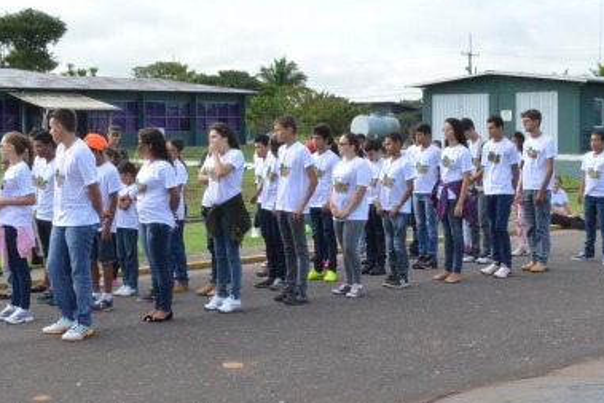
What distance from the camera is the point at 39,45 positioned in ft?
244

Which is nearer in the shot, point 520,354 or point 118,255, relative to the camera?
point 520,354

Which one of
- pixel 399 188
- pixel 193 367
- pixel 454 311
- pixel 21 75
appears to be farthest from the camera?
pixel 21 75

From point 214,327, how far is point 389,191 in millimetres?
3373

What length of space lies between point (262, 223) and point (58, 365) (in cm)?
440

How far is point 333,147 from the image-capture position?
12943 mm

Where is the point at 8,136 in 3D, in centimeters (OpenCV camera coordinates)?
(-271, -60, 945)

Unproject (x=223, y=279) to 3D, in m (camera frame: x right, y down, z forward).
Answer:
(-0.75, 0.75, 9.96)

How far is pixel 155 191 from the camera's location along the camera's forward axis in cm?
930

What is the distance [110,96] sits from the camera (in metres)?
51.2

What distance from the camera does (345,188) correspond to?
1056cm

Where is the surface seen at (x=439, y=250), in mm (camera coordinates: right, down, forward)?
(2027, 730, 15443)

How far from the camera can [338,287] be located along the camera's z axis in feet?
37.5

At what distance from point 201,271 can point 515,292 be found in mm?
4076

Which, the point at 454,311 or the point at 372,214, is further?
the point at 372,214

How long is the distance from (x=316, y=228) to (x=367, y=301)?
6.05ft

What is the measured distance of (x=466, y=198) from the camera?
12.5 meters

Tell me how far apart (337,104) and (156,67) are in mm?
32600

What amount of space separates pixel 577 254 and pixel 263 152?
5.11m

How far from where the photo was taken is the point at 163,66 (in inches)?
3115

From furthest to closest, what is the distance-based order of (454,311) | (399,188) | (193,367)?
(399,188) > (454,311) > (193,367)

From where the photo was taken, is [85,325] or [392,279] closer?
[85,325]

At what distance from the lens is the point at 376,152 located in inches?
513
